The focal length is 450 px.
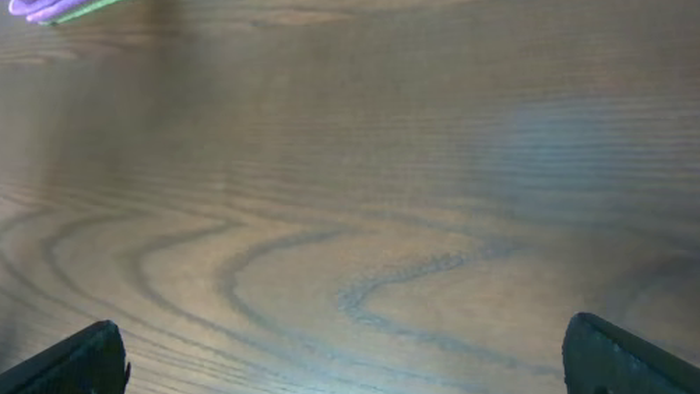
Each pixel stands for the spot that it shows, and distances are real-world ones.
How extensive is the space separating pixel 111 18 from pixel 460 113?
0.427 meters

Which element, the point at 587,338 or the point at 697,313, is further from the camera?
the point at 697,313

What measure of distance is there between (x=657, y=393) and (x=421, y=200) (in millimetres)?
220

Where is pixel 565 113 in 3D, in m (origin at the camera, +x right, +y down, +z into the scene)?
(0.128, -0.050, 0.272)

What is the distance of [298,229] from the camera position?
1.023ft

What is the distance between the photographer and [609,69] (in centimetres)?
27.2

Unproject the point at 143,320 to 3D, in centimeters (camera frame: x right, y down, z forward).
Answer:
(-15.4, 9.2, 33.4)

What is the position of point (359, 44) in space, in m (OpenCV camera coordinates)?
(0.008, -0.119, 0.350)

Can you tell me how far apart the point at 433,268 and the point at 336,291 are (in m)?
0.063

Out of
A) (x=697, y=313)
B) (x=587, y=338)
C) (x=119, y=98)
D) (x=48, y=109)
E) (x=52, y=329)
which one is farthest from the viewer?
(x=48, y=109)

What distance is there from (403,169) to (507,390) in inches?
5.53

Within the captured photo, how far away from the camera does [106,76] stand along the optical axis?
0.463 meters

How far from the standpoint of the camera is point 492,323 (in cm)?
24.7

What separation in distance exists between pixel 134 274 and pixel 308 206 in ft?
0.511

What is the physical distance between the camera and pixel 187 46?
0.429m

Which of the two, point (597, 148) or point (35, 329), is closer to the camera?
point (597, 148)

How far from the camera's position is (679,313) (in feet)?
0.719

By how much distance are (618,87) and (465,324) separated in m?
0.164

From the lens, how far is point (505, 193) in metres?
0.269

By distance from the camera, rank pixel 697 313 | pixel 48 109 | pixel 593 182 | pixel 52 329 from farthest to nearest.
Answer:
pixel 48 109 > pixel 52 329 > pixel 593 182 > pixel 697 313

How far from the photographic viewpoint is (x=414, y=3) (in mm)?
344

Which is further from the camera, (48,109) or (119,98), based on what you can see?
(48,109)

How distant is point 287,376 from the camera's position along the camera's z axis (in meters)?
0.279
